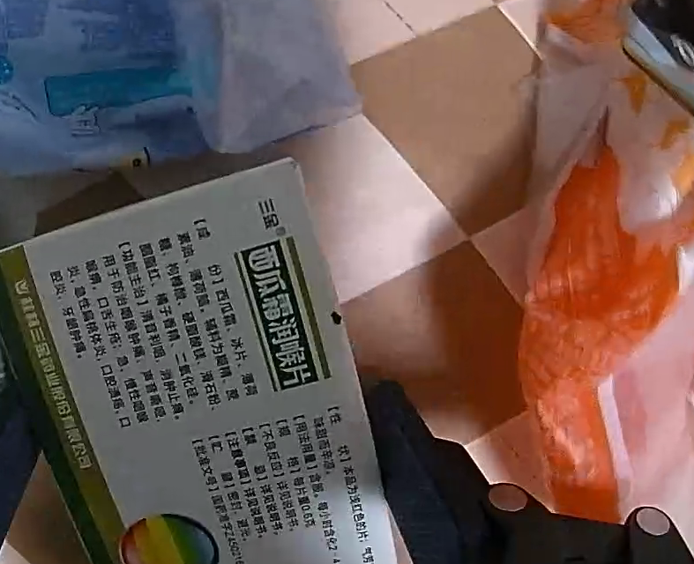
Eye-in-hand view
The distance between the lens and the spot at 141,367 is nine centimetres.
Depth comparison of the spot at 408,104 and the spot at 62,448: the farther is the spot at 408,104.
Between the spot at 405,477 and the spot at 414,155, the lens is nearest to the spot at 405,477.
As far as I can tell, the spot at 285,395 is ten centimetres from the camera.
The distance separating the spot at 141,367 and the spot at 405,477 is roughly five centimetres.
From the viewpoint of this photo, the spot at 152,486 is nine centimetres away.
